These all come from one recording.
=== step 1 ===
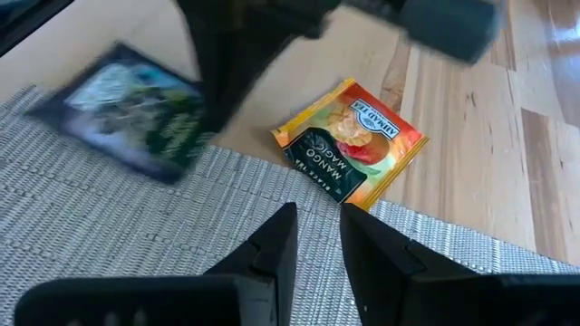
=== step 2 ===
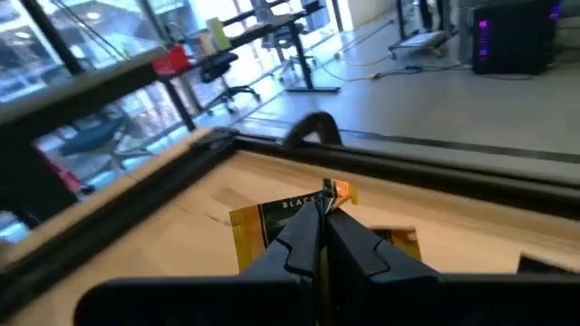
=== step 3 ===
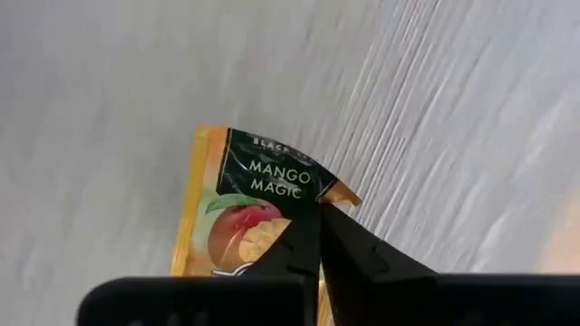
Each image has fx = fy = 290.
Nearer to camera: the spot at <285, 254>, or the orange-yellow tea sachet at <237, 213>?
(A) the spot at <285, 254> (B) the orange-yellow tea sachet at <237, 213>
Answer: A
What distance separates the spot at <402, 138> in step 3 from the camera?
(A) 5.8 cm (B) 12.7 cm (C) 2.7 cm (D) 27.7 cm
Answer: B
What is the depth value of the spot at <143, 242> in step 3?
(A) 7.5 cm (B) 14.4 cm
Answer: B
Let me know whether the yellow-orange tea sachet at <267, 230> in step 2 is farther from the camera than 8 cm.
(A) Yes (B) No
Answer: A
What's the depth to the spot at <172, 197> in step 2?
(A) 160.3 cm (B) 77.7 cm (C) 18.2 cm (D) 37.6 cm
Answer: D
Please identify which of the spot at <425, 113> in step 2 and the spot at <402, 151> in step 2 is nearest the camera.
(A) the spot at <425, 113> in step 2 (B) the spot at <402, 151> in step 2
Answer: B
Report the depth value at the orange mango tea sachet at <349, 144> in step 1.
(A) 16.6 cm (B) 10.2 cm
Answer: A
